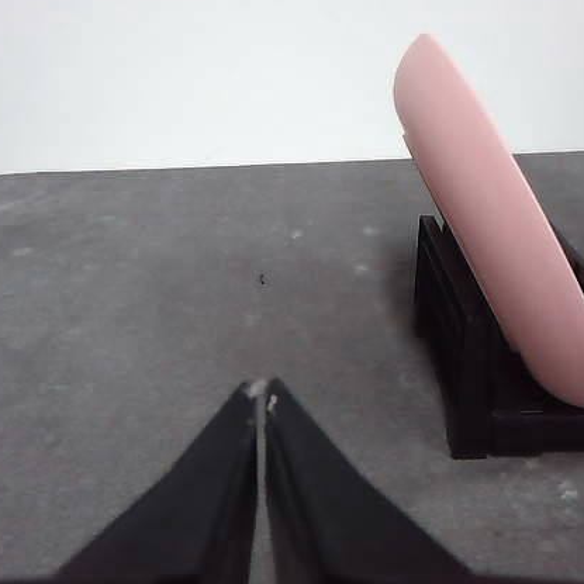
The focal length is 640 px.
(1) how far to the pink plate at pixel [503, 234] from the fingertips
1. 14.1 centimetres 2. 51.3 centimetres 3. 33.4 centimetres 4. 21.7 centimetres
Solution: 1
